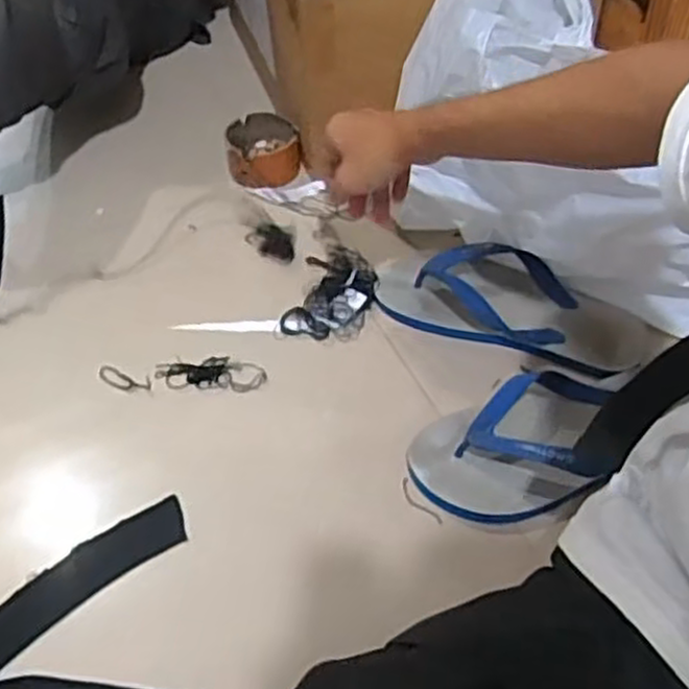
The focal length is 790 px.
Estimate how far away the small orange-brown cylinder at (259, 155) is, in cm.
90.9
